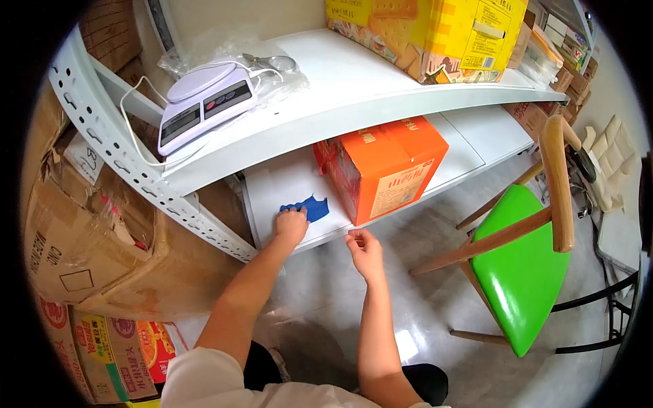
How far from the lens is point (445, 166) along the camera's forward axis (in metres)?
0.737

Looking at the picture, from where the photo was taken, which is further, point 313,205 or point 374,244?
point 313,205

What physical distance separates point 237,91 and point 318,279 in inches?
28.56

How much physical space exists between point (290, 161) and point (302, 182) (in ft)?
0.328

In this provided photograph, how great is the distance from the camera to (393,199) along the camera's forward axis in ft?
1.763

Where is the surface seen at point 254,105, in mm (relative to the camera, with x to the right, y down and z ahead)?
(-100, -122, 218)

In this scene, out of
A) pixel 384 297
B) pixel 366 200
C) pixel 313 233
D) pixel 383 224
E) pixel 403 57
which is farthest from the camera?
pixel 383 224

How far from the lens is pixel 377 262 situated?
40.5cm

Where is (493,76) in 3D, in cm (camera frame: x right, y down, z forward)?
(32.9, -27.2, 28.3)

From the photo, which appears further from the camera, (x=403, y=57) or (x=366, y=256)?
(x=366, y=256)

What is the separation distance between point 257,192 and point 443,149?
1.876ft

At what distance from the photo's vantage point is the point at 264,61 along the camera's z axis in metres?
0.293

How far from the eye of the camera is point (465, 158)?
748 millimetres

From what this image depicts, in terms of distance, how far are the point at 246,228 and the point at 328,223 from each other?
13.56 inches

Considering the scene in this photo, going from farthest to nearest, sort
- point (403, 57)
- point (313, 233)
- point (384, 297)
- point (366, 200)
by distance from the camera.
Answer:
point (313, 233) → point (366, 200) → point (384, 297) → point (403, 57)

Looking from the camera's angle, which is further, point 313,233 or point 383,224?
point 383,224

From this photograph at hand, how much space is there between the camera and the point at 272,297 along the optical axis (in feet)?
2.490

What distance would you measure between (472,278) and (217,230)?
56.1cm

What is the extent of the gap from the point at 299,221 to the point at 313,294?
0.392 m

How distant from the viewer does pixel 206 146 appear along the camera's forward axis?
20.5cm

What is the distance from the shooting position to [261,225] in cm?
62.1

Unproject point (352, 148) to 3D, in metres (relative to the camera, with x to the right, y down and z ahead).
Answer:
(0.030, -0.114, 0.406)

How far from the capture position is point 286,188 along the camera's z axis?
0.676 meters
